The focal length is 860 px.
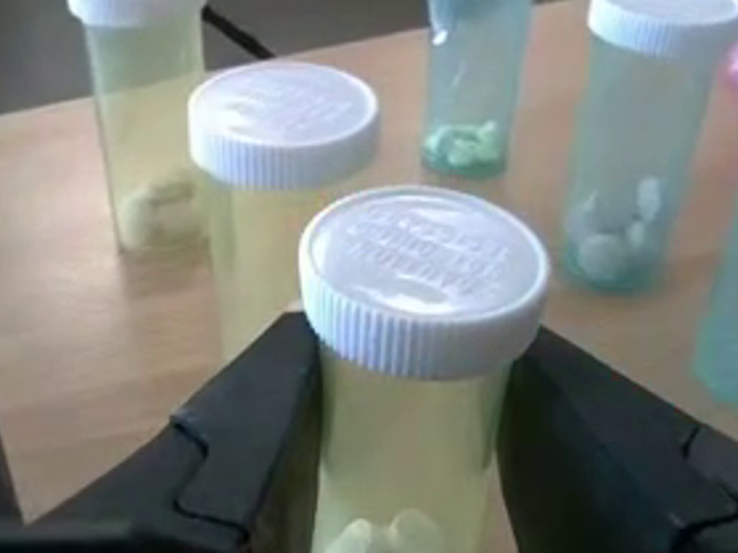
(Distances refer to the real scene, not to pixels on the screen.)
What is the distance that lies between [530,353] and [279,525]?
3.8 cm

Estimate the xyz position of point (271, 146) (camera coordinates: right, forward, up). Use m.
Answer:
(-0.017, 0.144, 0.022)

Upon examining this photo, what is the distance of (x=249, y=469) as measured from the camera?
6.7 cm

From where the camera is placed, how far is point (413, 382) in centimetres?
9.0

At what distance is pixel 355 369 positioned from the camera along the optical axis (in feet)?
0.300

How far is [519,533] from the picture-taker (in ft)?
0.311

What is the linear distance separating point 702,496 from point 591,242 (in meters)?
0.133

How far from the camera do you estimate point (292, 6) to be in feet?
9.188

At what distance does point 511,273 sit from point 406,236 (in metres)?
0.013

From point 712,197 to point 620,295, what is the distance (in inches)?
2.05

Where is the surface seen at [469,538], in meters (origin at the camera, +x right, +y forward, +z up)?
(0.012, 0.109, -0.032)

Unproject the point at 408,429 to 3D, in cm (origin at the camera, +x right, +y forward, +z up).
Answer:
(0.4, 9.5, -1.6)

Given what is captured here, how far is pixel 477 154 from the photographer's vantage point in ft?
0.737

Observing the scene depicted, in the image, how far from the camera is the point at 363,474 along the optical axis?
100 mm

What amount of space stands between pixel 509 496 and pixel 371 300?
0.028 m

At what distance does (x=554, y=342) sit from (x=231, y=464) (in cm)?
4.4

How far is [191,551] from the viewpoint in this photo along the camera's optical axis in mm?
41

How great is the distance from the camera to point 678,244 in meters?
0.204

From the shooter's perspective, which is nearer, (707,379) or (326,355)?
(326,355)
